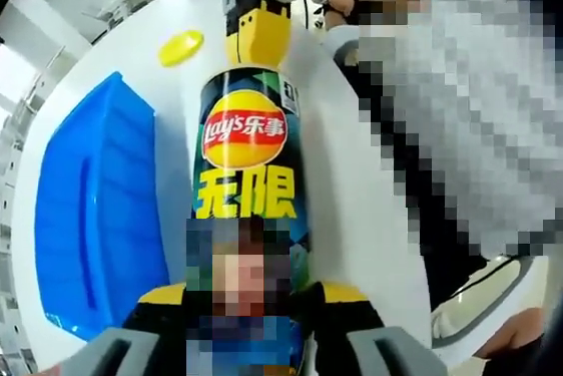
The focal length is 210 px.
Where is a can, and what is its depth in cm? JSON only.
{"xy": [247, 165], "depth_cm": 8.9}
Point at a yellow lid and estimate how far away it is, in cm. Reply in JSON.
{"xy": [184, 44], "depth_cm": 23.9}
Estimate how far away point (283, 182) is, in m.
0.09
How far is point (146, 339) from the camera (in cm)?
5.0
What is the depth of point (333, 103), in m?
0.16
